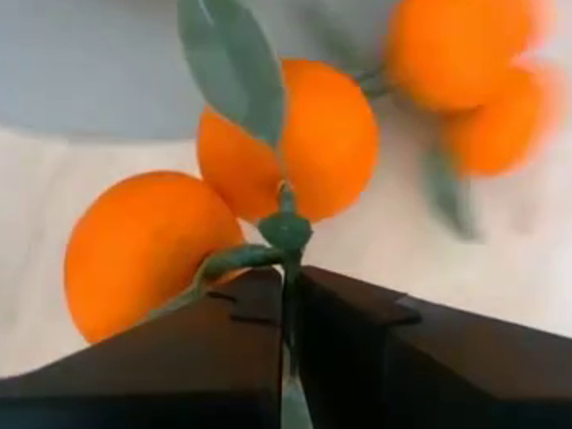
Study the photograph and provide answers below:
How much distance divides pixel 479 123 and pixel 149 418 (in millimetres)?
181

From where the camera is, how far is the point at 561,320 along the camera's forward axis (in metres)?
0.235

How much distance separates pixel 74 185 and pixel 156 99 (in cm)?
4.8

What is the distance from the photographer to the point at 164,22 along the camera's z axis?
21.3 centimetres

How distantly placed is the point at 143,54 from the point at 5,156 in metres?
0.068

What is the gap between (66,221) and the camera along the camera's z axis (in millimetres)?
199

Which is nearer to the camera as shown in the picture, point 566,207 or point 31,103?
point 31,103

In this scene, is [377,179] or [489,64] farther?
[377,179]

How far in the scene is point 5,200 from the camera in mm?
195

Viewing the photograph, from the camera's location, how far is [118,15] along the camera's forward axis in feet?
0.688

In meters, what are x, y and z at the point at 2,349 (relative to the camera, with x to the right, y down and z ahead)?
(-0.107, 0.051, 0.190)

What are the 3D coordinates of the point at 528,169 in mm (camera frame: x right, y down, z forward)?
(104, -20, 238)

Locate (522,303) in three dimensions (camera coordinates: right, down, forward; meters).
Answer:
(0.098, 0.037, 0.232)

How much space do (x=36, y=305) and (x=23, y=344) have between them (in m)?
0.015

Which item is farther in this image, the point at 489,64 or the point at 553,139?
the point at 553,139

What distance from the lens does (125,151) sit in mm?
206

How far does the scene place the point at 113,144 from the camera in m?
0.205

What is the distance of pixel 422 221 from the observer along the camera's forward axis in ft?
0.742

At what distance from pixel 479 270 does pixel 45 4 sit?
21.0 centimetres

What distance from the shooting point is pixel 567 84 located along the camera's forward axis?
9.73 inches
